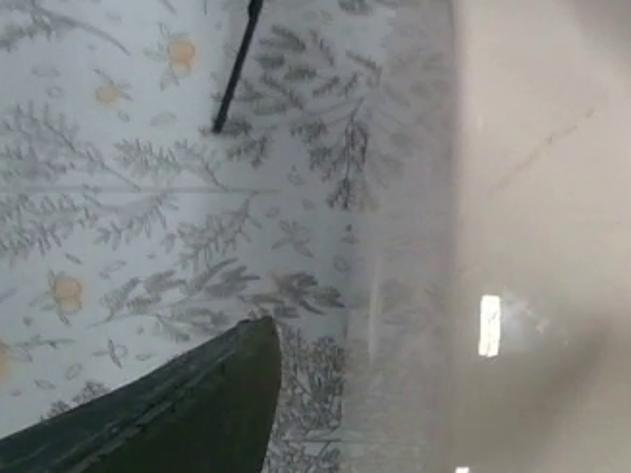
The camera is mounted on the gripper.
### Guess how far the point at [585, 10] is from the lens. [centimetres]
It's roughly 18.7 cm from the lens.

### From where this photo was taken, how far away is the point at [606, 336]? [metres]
Maybe 0.160 m.

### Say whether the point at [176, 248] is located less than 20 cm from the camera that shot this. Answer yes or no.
No

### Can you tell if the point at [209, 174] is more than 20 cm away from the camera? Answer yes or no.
Yes

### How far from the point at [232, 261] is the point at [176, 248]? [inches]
1.0 in or so.

